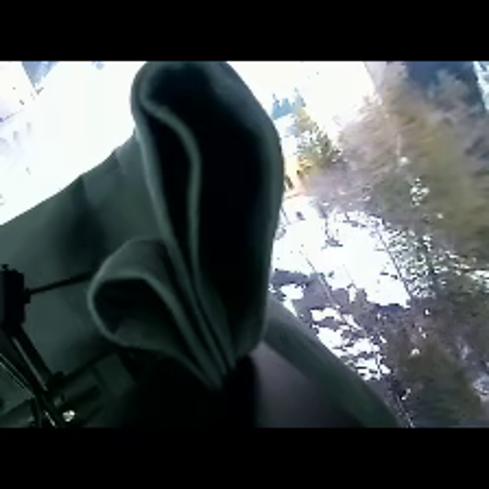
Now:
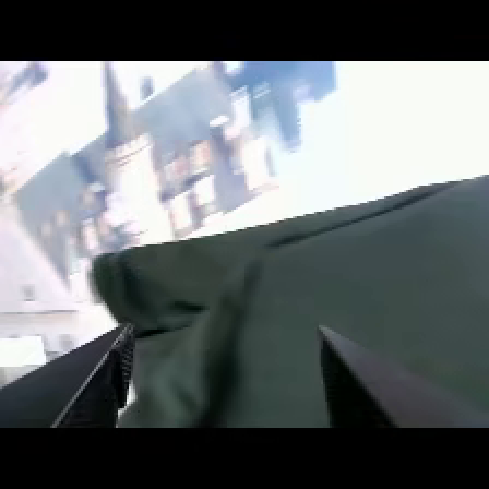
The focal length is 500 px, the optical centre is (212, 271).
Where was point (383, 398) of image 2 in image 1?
on the gripper
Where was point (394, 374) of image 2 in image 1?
on the gripper
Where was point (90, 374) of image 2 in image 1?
on the gripper
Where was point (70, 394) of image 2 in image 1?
on the gripper
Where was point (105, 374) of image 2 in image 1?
on the gripper
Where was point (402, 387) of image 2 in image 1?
on the gripper
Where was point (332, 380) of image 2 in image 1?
on the gripper
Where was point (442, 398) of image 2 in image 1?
on the gripper
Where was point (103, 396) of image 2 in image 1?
on the gripper
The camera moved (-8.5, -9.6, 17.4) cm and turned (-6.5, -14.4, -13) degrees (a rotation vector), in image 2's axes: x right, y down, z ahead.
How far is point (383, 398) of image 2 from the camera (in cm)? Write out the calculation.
Same point in image 1: it moves with the camera, so can't triangulate
Depth ≈ 13.2 cm
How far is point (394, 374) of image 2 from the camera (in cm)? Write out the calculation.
Same point in image 1: it moves with the camera, so can't triangulate
Depth ≈ 14.6 cm
